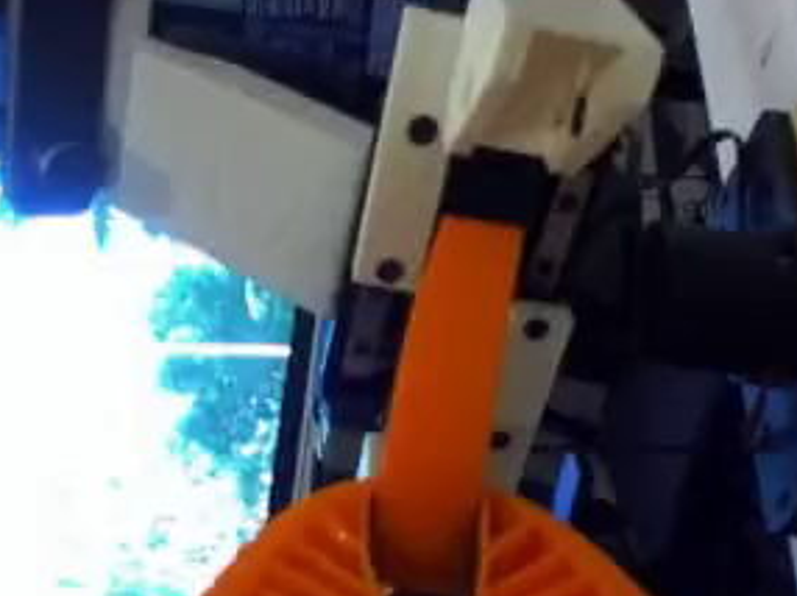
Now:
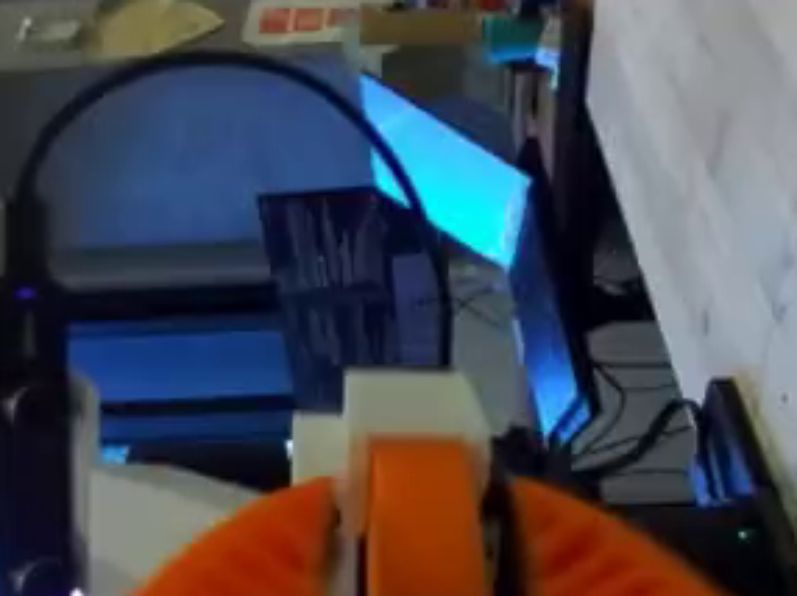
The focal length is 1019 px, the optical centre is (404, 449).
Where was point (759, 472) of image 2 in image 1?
out of view
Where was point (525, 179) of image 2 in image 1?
out of view
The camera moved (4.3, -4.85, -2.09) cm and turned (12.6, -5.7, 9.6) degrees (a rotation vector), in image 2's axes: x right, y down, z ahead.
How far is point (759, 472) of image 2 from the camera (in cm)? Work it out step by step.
Match in image 1: out of view, so can't triangulate
Depth ≈ 44.9 cm
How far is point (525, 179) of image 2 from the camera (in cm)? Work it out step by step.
Match in image 1: out of view, so can't triangulate
Depth ≈ 101.3 cm
